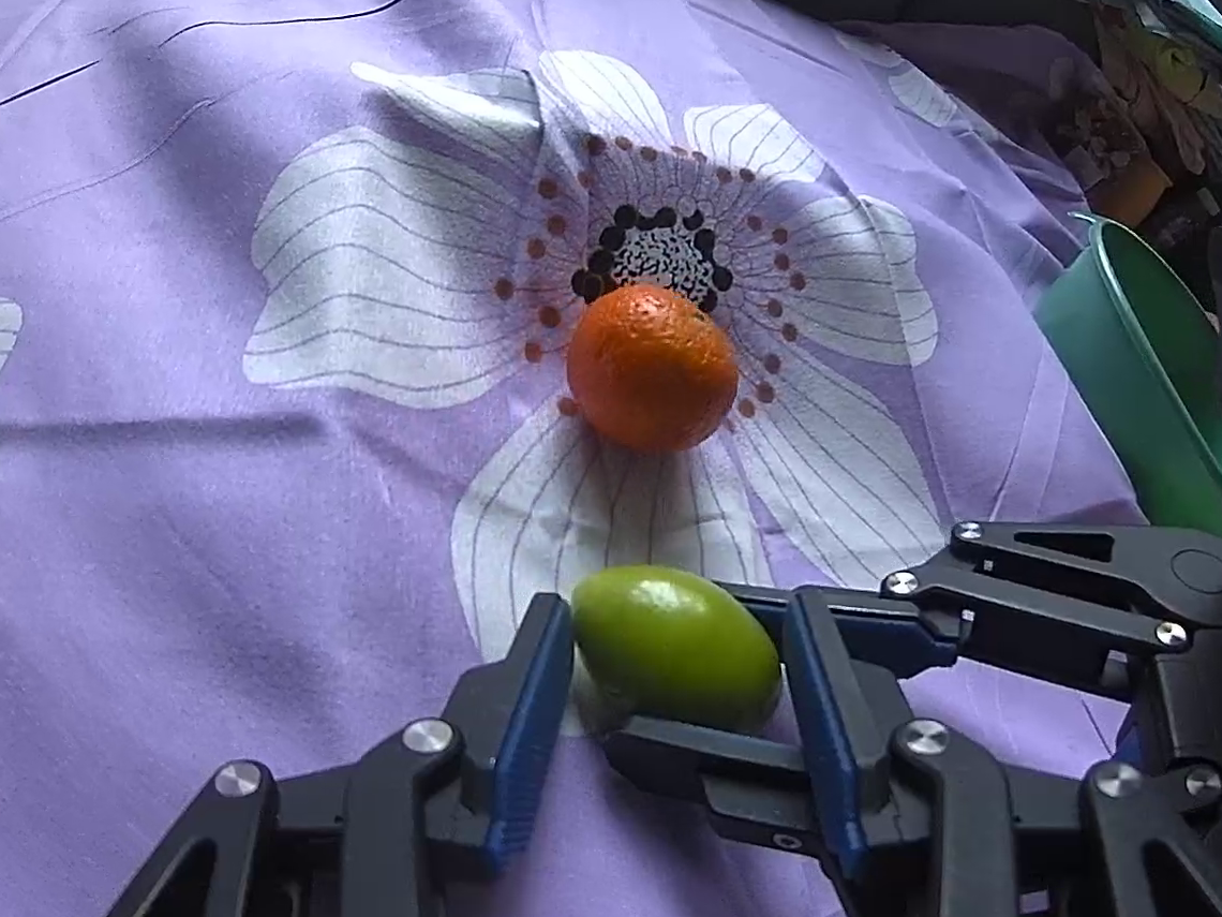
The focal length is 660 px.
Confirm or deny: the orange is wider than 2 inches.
nope
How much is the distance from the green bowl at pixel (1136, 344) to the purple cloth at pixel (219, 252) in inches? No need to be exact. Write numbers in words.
twelve inches
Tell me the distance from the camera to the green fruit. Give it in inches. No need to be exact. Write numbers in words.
four inches
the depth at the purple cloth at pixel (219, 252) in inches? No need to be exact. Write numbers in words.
five inches
